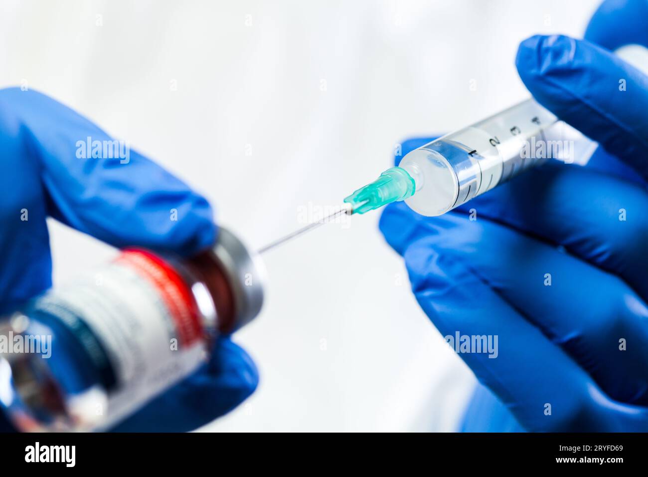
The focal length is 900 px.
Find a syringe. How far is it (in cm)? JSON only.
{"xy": [459, 166], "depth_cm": 21.8}
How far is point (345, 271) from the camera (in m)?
0.317
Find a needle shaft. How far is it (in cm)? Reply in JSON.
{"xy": [302, 230], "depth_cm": 20.4}
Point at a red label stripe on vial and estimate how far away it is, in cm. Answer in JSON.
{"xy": [167, 291], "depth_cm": 17.6}
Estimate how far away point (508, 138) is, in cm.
23.4
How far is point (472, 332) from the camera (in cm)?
23.1
